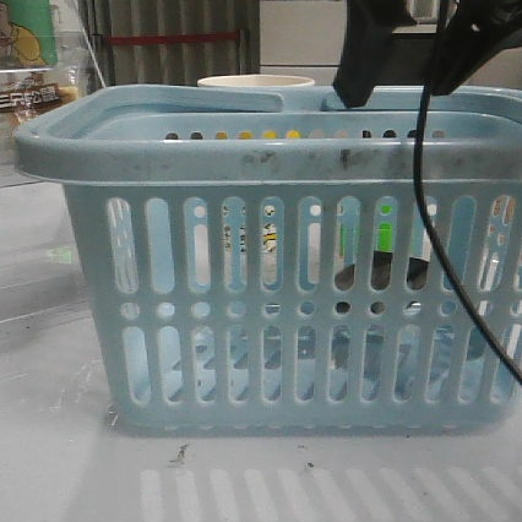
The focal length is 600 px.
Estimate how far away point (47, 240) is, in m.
0.703
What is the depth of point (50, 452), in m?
0.358
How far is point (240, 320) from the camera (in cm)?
32.8
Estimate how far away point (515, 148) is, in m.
0.269
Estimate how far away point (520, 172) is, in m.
0.272
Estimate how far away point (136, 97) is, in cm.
46.2
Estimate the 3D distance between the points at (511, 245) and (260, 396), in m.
0.161
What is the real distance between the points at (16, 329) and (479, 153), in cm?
39.3
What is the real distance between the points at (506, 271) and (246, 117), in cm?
24.7
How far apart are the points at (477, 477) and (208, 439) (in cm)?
15.7
